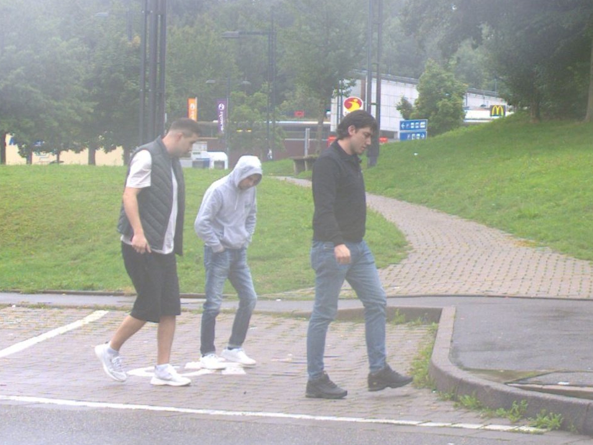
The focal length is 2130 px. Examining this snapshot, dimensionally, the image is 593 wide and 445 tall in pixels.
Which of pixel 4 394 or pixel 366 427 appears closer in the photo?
pixel 366 427

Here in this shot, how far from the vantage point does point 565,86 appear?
49.3 m

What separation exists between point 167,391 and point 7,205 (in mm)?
15373

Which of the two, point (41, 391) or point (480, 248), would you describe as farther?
point (480, 248)

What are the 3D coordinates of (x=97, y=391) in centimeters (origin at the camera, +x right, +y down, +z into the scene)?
(-136, 115, 1460)

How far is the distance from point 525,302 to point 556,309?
0.89m

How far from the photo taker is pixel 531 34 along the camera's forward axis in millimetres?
51238

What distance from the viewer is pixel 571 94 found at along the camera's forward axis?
50.5m

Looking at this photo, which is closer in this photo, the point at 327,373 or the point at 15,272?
the point at 327,373

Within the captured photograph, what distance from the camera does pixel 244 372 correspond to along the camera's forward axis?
15794 mm

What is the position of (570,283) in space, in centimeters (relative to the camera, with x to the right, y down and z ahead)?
(282, 62, 2186)

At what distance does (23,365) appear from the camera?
16.4 meters

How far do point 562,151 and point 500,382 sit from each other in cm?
2791

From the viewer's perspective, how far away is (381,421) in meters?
12.6

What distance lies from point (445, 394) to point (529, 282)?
8.32 metres

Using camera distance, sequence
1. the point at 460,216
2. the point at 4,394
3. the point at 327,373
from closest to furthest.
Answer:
the point at 4,394 → the point at 327,373 → the point at 460,216

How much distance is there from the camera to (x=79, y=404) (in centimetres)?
1375

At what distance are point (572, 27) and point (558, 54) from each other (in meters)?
0.78

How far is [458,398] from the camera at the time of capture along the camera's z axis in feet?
44.9

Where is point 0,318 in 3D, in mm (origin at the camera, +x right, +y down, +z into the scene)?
(-2865, 923, 20661)

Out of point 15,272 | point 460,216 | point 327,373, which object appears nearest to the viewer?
point 327,373

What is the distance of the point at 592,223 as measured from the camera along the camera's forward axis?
27.9 m

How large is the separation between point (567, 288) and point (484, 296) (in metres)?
1.05
